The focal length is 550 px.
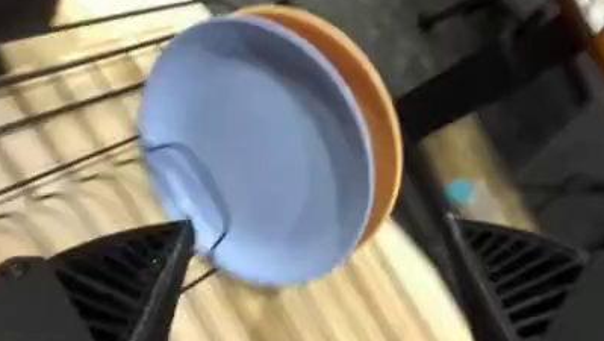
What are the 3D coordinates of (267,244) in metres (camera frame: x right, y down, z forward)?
(-0.024, 0.052, 0.386)

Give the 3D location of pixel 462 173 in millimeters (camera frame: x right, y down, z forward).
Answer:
(565, 11, 1936)

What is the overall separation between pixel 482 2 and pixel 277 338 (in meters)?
2.113

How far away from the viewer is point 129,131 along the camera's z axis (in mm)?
407

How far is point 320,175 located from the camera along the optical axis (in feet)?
1.184

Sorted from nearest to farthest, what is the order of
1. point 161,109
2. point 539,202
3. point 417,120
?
1. point 161,109
2. point 417,120
3. point 539,202

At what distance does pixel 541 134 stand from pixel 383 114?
226.0 cm

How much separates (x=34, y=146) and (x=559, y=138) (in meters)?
2.446

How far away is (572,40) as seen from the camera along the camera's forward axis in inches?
51.88

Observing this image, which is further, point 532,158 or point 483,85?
point 532,158

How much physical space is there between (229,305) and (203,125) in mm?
133

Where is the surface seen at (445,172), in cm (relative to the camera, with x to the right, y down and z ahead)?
(49.6, 0.5, 189.9)

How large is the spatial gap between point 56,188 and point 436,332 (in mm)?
344

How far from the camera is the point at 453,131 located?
78.29 inches

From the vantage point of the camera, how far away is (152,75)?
0.371 m

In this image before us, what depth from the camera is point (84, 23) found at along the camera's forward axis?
15.11 inches

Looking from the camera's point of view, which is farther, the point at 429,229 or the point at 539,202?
the point at 539,202

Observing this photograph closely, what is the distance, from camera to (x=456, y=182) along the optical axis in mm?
1906

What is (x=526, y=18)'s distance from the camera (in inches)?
101.47

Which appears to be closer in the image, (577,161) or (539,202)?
(539,202)

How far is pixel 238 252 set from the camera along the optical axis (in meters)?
0.390

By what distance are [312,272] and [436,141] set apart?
1640 mm

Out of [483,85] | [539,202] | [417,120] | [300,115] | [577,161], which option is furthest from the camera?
[577,161]
